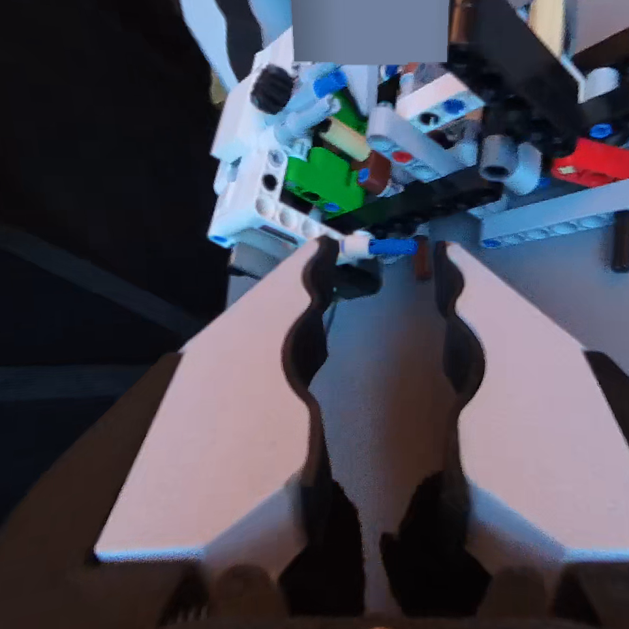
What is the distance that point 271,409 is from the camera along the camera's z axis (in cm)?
8.5

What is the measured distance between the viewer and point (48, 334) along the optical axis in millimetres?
279

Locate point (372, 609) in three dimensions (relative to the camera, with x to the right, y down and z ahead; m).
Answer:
(0.019, 0.088, 0.158)

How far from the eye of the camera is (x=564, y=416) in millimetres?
76

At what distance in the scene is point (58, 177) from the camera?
293 millimetres

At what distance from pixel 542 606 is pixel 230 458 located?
44mm

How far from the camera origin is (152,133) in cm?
33.1

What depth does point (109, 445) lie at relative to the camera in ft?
0.272

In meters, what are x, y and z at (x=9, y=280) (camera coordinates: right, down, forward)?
(-0.138, -0.017, 0.269)

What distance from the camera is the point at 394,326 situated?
0.184m

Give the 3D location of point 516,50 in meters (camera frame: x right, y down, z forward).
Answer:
(0.038, -0.049, 0.091)

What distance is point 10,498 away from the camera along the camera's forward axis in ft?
0.880

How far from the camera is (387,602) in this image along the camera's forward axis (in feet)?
0.505
